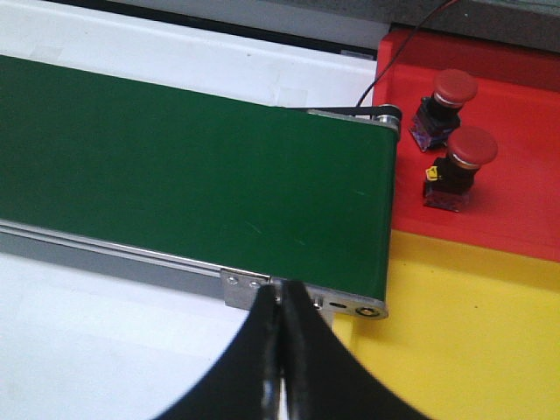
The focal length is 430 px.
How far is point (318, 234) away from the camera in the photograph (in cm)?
30.4

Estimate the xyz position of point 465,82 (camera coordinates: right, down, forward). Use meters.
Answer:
(0.164, -0.102, 0.378)

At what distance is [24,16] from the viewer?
1.684 ft

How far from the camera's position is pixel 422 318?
1.128 ft

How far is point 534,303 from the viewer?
0.354 m

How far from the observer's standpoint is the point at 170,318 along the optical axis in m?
0.340

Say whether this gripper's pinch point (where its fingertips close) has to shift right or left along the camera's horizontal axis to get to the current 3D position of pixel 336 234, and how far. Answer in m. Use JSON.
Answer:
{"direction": "right", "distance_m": 0.039}

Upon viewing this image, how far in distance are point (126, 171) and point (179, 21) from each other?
0.275 m

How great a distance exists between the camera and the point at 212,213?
30.9 cm

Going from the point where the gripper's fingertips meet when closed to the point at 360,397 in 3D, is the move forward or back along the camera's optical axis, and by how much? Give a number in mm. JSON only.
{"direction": "back", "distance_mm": 52}

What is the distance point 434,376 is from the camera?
1.054ft

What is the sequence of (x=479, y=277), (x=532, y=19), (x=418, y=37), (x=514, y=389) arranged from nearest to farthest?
(x=514, y=389) < (x=479, y=277) < (x=532, y=19) < (x=418, y=37)

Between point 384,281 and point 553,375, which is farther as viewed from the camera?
point 553,375

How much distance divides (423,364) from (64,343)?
0.270m

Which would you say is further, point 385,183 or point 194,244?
point 385,183

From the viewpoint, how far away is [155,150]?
13.22 inches

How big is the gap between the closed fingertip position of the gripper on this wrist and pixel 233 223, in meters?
0.193

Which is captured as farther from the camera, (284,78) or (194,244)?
(284,78)

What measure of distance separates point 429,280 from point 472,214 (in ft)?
0.273

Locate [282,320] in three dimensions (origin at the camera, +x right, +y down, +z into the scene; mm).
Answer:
(1, 26, 92)

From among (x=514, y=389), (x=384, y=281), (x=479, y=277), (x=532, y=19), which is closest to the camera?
(x=384, y=281)

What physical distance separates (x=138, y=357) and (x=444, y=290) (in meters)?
0.247

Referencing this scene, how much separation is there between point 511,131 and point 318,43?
0.234 metres

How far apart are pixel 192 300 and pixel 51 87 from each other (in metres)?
0.213

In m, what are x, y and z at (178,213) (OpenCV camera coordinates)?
(-0.070, 0.010, 0.308)

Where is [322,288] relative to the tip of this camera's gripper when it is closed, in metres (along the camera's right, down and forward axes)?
(0.027, 0.026, 0.167)

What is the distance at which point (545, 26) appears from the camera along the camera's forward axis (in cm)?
41.8
